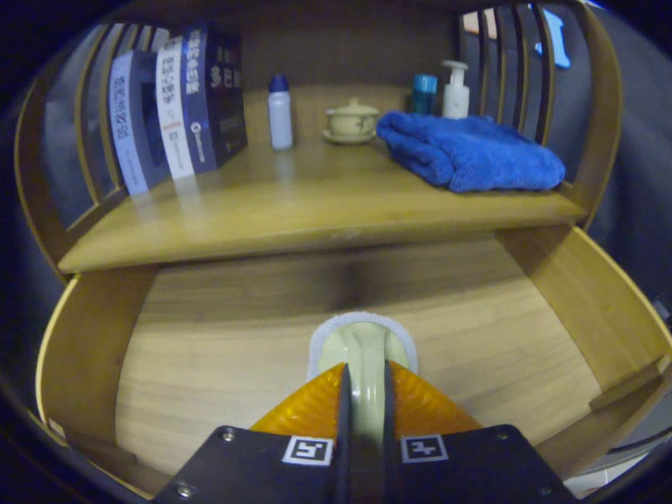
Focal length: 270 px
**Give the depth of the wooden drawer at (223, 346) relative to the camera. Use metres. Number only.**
0.229

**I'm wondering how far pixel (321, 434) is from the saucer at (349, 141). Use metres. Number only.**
0.373

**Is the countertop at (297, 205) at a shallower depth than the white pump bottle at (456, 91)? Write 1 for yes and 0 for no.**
1

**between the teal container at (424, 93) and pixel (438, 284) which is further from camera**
teal container at (424, 93)

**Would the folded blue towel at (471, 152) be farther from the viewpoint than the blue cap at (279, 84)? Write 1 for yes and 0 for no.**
0

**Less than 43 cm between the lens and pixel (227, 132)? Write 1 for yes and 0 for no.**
1

